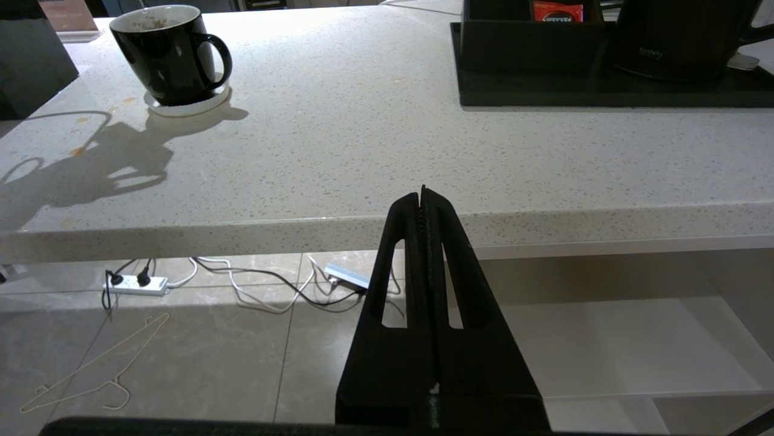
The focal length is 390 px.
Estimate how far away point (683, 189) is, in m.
0.32
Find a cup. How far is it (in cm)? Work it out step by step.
Position in the image: (166, 55)
Edge pixels: (137, 77), (217, 36)
Span in pixels = √((217 − 137)² + (77 − 36)²) = 90 px
True span ≈ 10.0 cm
Depth = focal length × true span / span in pixels = 390 × 10.0 / 90 = 43.3 cm
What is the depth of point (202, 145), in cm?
40.0
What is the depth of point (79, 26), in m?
0.69
